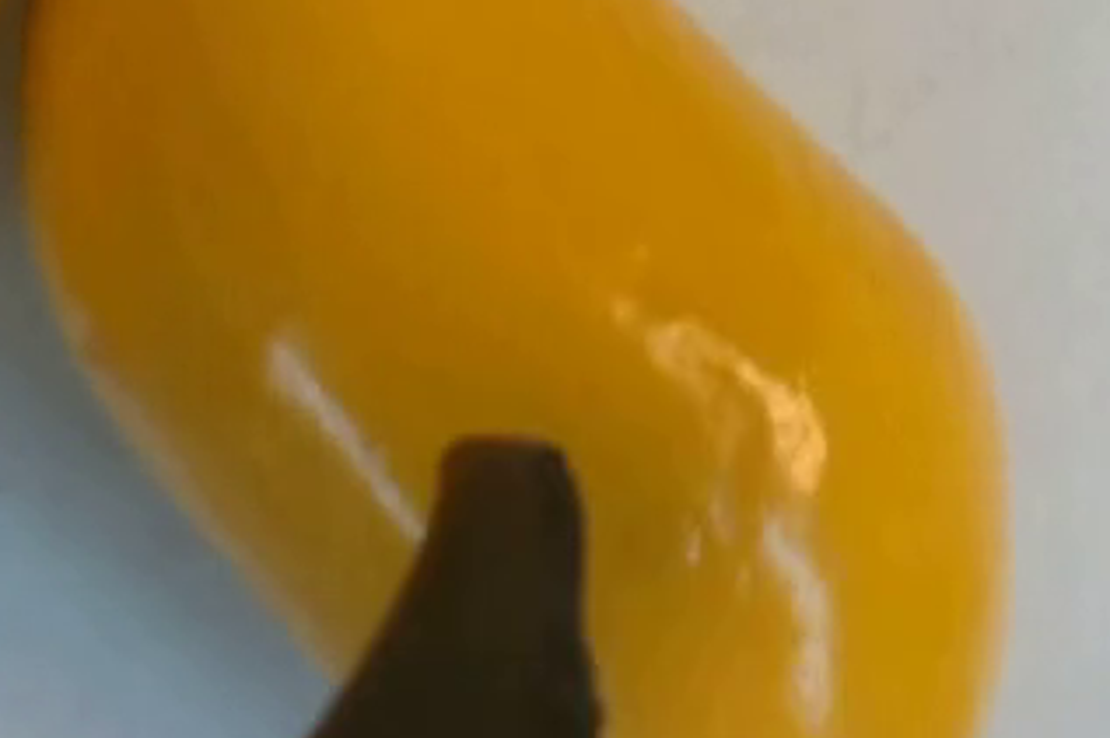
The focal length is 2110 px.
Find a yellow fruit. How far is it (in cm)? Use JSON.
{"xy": [393, 176], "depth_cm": 15.6}
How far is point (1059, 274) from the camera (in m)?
0.21
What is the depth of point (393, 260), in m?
0.16
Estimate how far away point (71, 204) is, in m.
0.17
